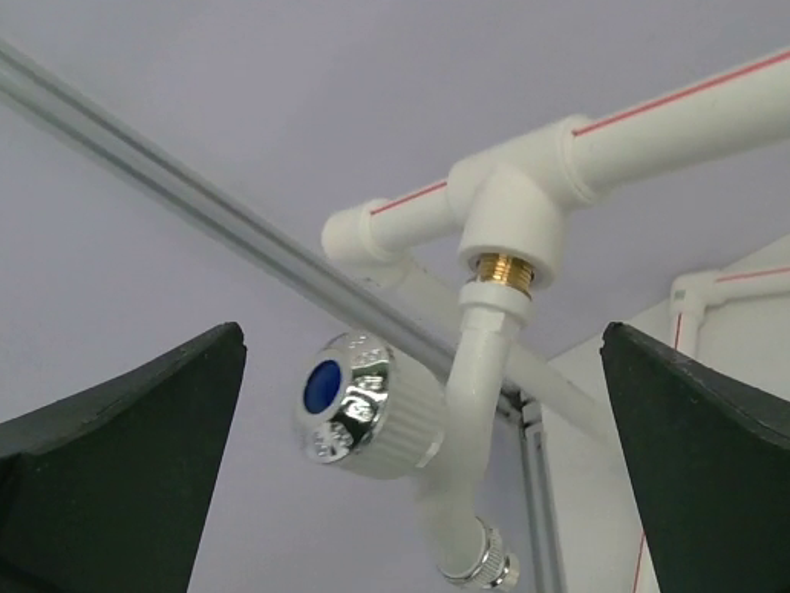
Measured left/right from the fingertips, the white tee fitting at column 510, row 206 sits 1.2 inches to the right.
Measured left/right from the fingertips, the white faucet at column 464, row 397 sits 0.5 inches to the right.
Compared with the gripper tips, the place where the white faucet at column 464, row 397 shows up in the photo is lower.
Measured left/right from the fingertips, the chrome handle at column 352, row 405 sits 0.7 inches to the left.
